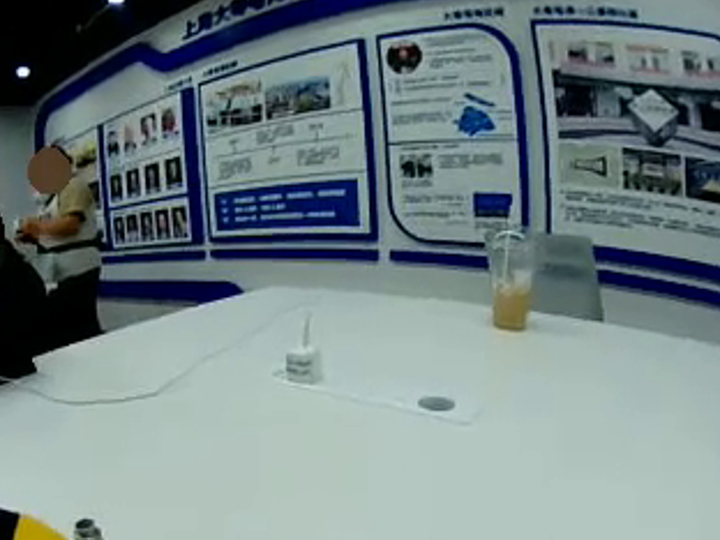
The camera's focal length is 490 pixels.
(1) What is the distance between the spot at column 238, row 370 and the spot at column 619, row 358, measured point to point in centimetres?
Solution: 58.6
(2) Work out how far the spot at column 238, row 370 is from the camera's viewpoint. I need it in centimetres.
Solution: 62.8
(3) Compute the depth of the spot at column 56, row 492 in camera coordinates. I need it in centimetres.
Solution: 31.0
